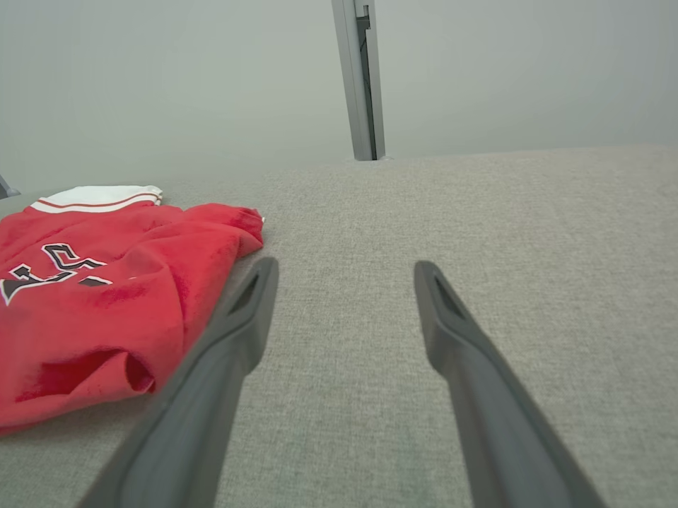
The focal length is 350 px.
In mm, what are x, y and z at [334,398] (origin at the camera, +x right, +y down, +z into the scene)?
(-2, 69, 167)

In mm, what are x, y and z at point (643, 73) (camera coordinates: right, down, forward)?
(482, -287, 510)

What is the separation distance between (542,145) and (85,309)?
70.2cm

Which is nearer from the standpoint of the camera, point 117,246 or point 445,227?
point 445,227

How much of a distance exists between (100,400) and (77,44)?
800 millimetres

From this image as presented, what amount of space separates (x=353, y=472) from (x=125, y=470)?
0.114 metres

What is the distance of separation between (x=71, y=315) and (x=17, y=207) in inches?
17.50

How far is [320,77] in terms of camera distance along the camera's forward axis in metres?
0.612

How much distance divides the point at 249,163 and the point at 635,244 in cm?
68.4

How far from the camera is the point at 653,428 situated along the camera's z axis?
0.434 ft

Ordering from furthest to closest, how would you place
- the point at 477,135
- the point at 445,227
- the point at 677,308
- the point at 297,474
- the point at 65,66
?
1. the point at 65,66
2. the point at 477,135
3. the point at 445,227
4. the point at 677,308
5. the point at 297,474

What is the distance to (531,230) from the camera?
0.241 metres

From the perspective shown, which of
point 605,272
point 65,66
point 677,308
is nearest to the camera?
point 677,308

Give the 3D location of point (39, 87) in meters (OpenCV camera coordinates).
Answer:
(-0.642, -0.357, 0.728)

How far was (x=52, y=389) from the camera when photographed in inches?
6.41

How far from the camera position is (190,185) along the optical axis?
0.415m

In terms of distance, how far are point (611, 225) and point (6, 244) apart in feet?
1.703

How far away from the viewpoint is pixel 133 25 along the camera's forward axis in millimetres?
615

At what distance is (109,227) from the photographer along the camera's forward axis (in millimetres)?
325

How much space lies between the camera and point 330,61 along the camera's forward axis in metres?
0.595

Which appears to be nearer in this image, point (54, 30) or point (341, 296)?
point (341, 296)

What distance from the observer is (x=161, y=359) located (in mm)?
162

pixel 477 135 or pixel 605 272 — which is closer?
pixel 605 272
